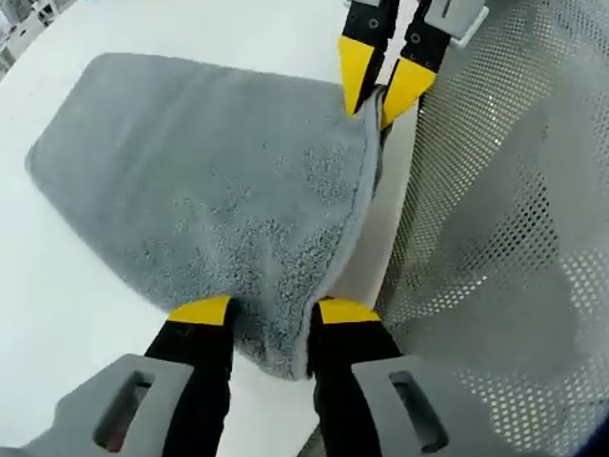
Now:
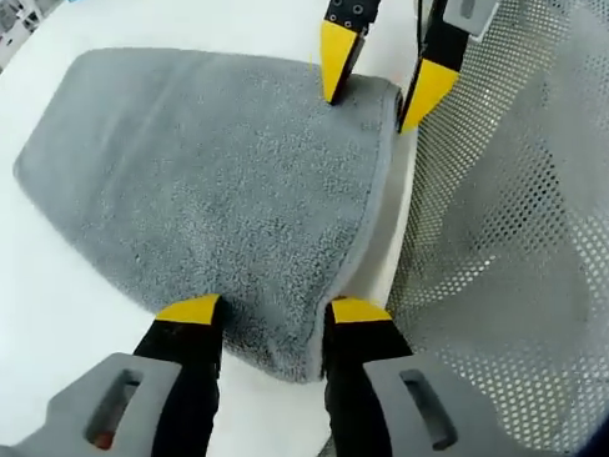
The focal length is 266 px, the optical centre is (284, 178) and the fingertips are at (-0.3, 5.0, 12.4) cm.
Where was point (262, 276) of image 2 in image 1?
[261, 273]
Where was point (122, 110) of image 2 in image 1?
[137, 115]
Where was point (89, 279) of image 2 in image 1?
[95, 271]
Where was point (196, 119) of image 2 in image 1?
[209, 129]
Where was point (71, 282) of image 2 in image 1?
[78, 273]
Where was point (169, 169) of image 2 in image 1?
[180, 174]
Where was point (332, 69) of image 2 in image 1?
[352, 82]
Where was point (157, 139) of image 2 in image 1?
[171, 145]
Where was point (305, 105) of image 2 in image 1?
[313, 123]
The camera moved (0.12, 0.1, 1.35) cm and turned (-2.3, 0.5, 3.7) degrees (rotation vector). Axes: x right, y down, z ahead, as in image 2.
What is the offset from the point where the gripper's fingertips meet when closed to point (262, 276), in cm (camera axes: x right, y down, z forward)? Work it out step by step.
Same point in image 1: (261, 273)
Lens distortion: too large to triangulate
Depth by eye ≈ 11.2 cm
Right of the camera ≈ -1.0 cm
Down from the camera ≈ 4.3 cm
From the fingertips = (right, down, depth) − fingertips = (-1.0, 4.3, 11.2) − (-0.3, 5.0, 12.4) = (-0.7, -0.7, -1.2) cm
Between the fingers? yes
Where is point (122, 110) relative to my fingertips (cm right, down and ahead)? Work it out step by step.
Same point in image 1: (137, 115)
Lens distortion: too large to triangulate
Depth by eye ≈ 17.2 cm
Right of the camera ≈ -12.4 cm
Down from the camera ≈ -5.2 cm
From the fingertips = (right, down, depth) − fingertips = (-12.4, -5.2, 17.2) − (-0.3, 5.0, 12.4) = (-12.1, -10.2, 4.8) cm
Between the fingers? no
